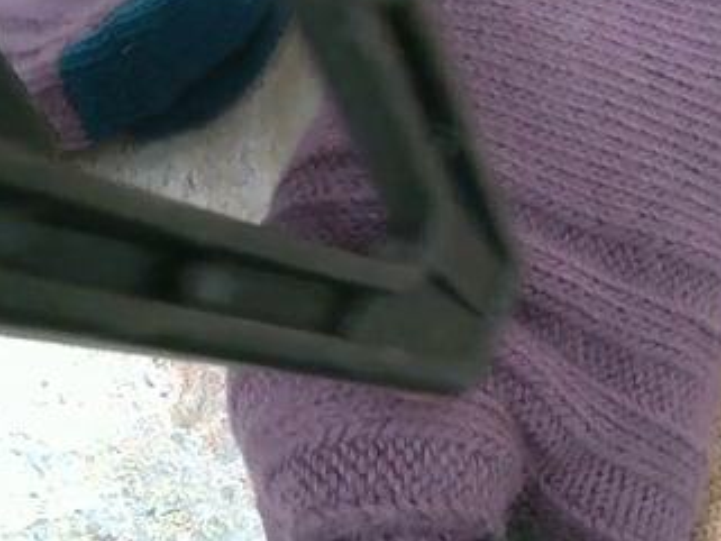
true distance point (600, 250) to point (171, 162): 0.10 m
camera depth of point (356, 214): 0.09 m
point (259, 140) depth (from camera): 0.17 m
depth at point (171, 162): 0.17 m
